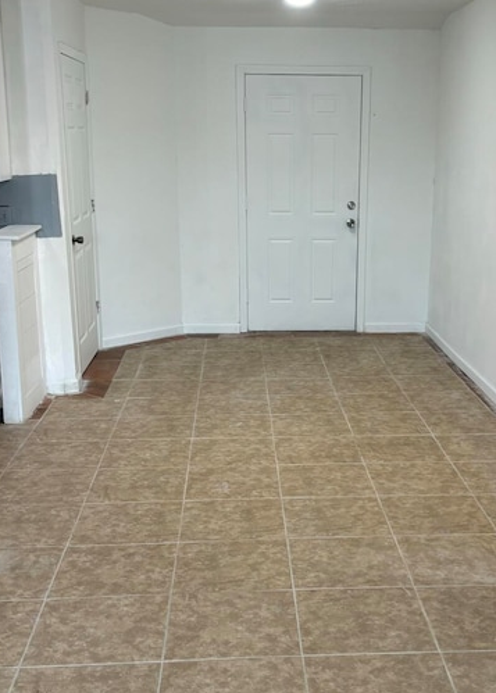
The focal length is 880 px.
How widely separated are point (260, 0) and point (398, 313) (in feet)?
8.92

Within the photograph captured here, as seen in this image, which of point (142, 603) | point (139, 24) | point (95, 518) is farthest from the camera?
point (139, 24)

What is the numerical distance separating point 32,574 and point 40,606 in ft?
0.81

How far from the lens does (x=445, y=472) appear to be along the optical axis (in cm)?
416

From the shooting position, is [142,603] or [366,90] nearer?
[142,603]

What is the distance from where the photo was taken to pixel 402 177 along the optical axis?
22.7 ft

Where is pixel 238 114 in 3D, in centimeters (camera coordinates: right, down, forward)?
(-7, -177, 682)

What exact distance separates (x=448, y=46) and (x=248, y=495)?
4.03m

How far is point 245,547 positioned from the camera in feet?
11.2

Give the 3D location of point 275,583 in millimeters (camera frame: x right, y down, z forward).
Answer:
(101, 861, 3138)

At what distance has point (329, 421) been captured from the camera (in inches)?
194

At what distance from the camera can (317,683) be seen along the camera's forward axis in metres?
2.55

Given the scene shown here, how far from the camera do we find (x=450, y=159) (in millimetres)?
6336

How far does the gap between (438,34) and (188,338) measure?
3006 mm

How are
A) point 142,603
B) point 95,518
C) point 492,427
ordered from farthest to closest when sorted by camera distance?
point 492,427
point 95,518
point 142,603

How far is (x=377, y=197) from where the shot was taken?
6935 millimetres

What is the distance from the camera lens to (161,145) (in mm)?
6694

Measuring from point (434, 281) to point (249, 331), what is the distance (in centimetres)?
154

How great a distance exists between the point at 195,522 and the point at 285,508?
403 mm

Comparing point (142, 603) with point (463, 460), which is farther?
point (463, 460)

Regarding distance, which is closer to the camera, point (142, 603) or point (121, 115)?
point (142, 603)

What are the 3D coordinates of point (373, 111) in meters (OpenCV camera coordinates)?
(0.97, -1.81, 6.82)

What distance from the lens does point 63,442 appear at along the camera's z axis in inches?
182
